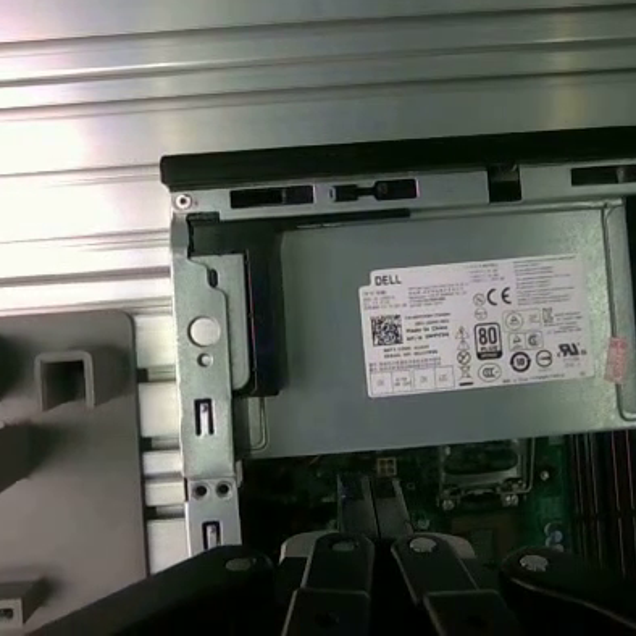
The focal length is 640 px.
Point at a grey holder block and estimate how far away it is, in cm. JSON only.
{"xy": [70, 376], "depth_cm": 34.6}
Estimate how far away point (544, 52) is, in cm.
38.2
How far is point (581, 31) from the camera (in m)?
0.383
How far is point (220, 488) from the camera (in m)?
0.198
